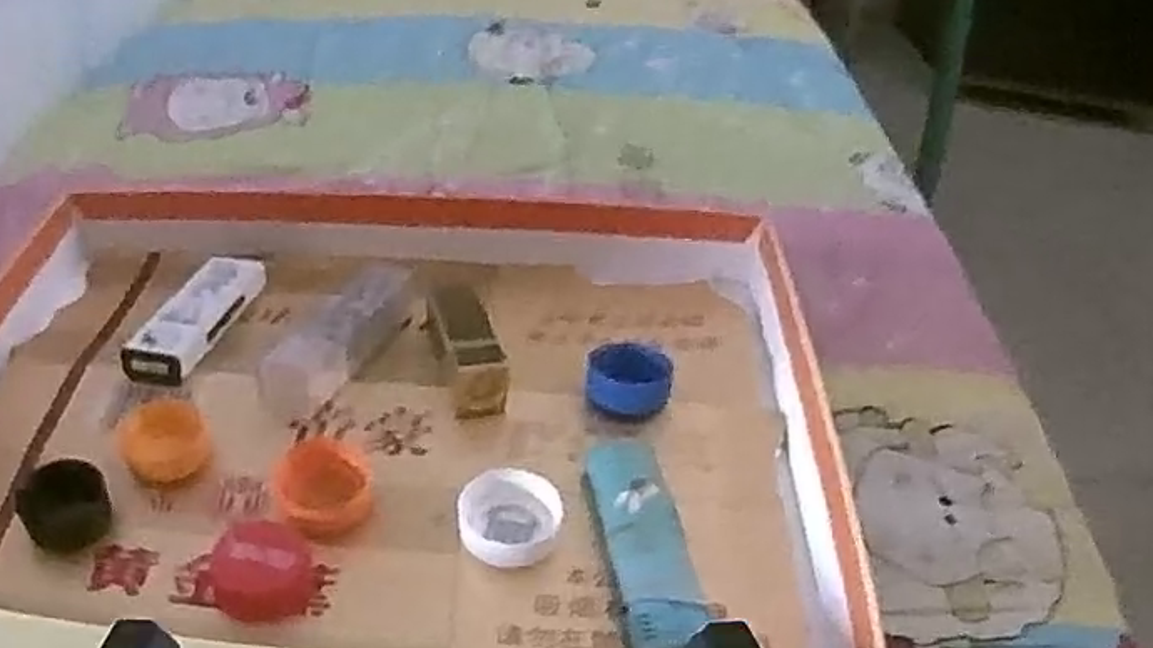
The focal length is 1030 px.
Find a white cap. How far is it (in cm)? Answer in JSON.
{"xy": [508, 515], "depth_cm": 30.8}
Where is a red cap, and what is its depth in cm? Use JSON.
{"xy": [261, 567], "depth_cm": 28.7}
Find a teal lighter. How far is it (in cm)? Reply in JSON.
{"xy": [639, 555], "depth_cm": 28.8}
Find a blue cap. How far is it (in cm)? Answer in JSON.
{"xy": [627, 379], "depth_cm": 36.0}
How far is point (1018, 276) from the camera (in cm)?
140.5
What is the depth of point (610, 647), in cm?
27.6
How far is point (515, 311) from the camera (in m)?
0.403
